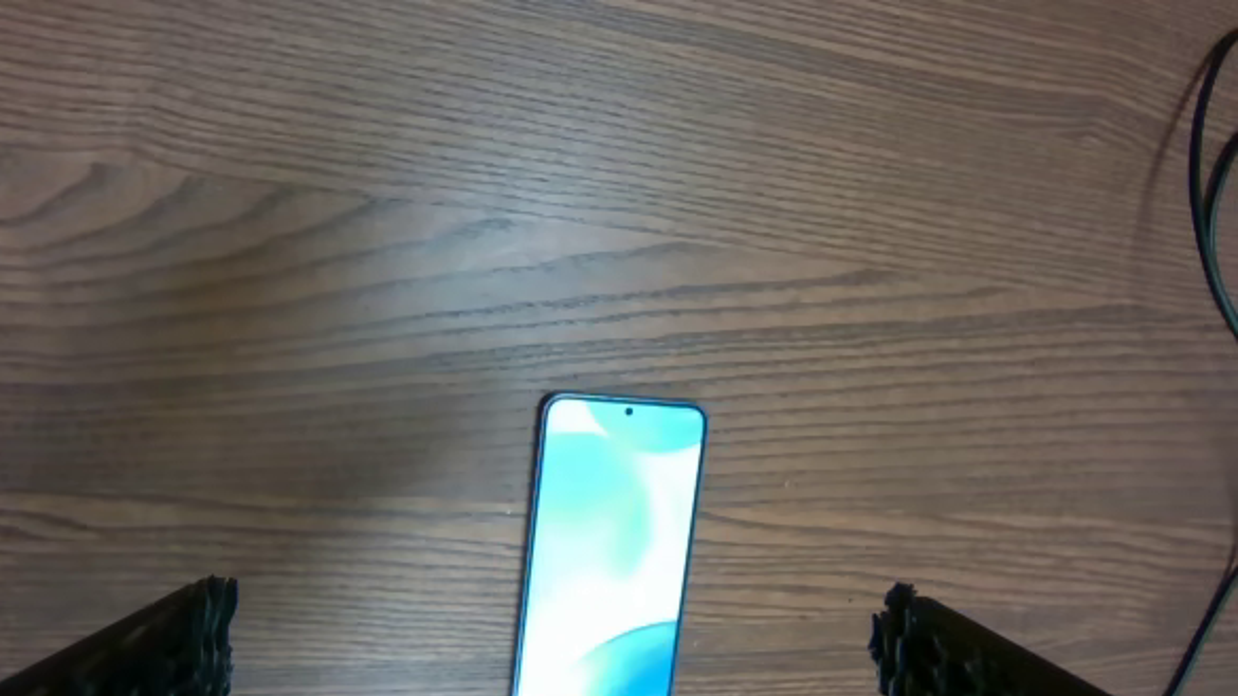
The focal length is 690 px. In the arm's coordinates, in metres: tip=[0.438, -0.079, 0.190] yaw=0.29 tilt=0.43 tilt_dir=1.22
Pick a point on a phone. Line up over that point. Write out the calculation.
Phone: at (619, 445)
Spot straight below the gripper: (433, 412)
Offset right in the image ≈ 0.079 m
Offset up in the image ≈ -0.015 m
Image right, in the arm's axes = (cos(yaw), sin(yaw)) = (cos(0.29), sin(0.29)) = (0.958, 0.286)
Image up, in the arm's axes = (-sin(yaw), cos(yaw)) = (-0.286, 0.958)
Move = offset right × image right + offset up × image up = 0.079 × (0.958, 0.286) + (-0.015) × (-0.286, 0.958) = (0.080, 0.008) m
New position = tip + move = (0.438, -0.079) + (0.080, 0.008) = (0.518, -0.071) m
Distance to move = √(0.080² + 0.008²) = 0.080 m
Lined up before the move (within 0.02 m)? 0.080 ≥ 0.02, so no
